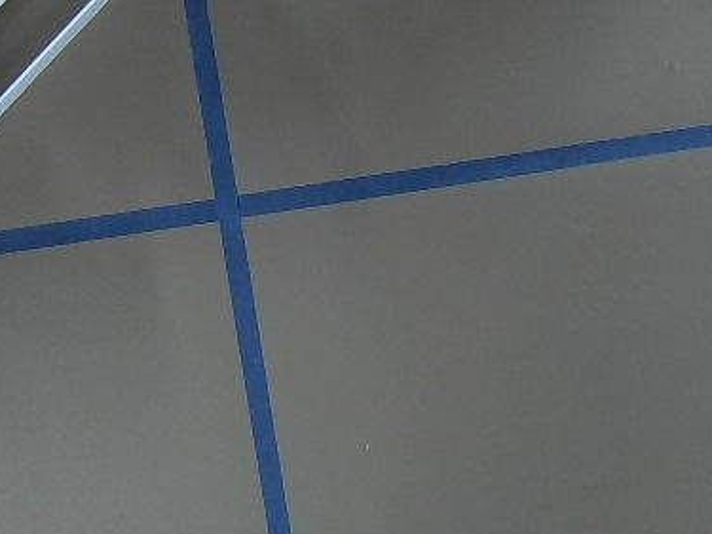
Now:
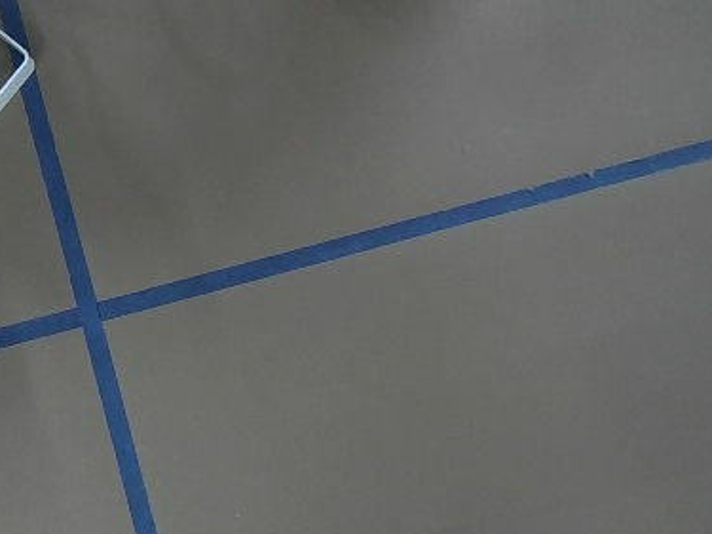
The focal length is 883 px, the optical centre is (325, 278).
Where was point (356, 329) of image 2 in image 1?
[520, 259]
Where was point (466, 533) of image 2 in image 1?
[608, 492]
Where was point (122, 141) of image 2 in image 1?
[284, 11]
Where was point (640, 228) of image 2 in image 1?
out of view
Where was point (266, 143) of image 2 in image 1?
[448, 33]
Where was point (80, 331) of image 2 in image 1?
[216, 226]
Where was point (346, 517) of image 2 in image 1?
[482, 462]
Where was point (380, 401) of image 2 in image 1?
[536, 342]
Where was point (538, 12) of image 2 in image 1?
out of view
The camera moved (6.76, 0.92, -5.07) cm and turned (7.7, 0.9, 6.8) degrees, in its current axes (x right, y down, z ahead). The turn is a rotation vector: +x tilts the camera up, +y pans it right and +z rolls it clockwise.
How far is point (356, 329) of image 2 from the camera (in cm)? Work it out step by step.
Same point in image 1: (520, 259)
Lens distortion: small
With the camera's turn undone = (520, 259) rotated by (-7.7, -0.9, -6.8) degrees = (510, 355)
Parallax in x = 510 - 356 = 154 px
Pixels from centre = 510 - 325 = 185 px
Depth = (focal length · move right - pixels from centre · move ahead) / parallax = (883 · 6.76 - 185 · (-5.07)) / 154 = (5969.08 - (-937.95)) / 154 = 6907.03 / 154 = 44.9 cm
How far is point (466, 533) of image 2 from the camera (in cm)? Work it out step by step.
Same point in image 1: (608, 492)
Lens distortion: small
With the camera's turn undone = (608, 492) rotated by (-7.7, -0.9, -6.8) degrees = (635, 585)
Parallax in x = 635 - 466 = 169 px
Pixels from centre = 635 - 325 = 310 px
Depth = (focal length · move right - pixels from centre · move ahead) / parallax = (883 · 6.76 - 310 · (-5.07)) / 169 = (5969.08 - (-1571.7)) / 169 = 7540.78 / 169 = 44.6 cm
